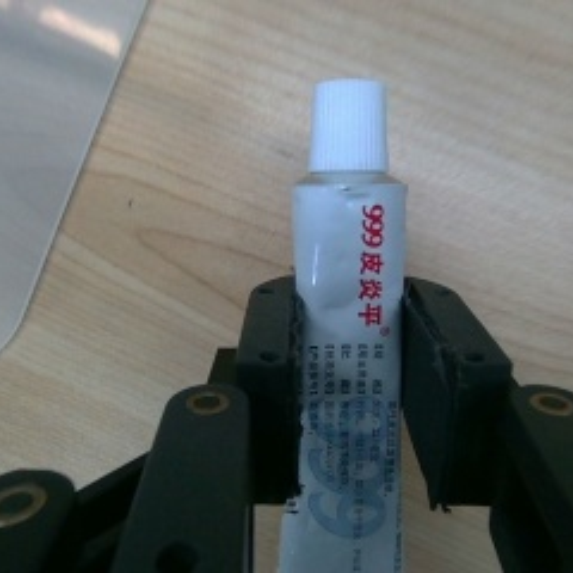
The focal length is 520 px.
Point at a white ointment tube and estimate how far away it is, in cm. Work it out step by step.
Location: (344, 313)
Edge pixels: (301, 325), (399, 326)
Span in the image = √((399 - 301)² + (326 - 325)²) = 98 px
Actual span ≈ 1.8 cm
Distance = focal length × actual span / span in the image = 520 × 1.8 / 98 = 9.6 cm
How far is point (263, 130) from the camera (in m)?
0.14
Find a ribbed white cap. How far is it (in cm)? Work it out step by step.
Location: (349, 122)
Edge pixels: (348, 79), (348, 170)
Span in the image = 170 - 79 = 91 px
Actual span ≈ 1.6 cm
Distance = focal length × actual span / span in the image = 520 × 1.6 / 91 = 9.1 cm
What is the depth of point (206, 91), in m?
0.14
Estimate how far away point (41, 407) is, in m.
0.14
